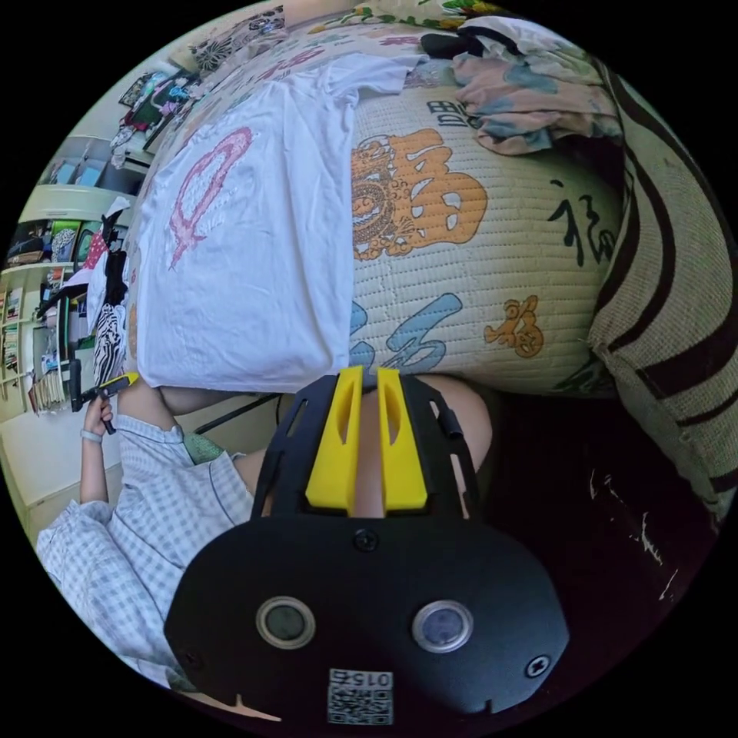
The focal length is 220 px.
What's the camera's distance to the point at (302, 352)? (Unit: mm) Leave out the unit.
224
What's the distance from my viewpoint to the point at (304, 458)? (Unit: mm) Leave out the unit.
69
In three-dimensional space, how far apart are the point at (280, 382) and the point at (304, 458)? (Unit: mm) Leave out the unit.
211
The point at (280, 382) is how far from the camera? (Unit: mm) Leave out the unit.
260
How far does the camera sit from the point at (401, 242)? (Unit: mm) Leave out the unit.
172
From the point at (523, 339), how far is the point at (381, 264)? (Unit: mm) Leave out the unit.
144
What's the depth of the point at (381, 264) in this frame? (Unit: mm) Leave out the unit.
180
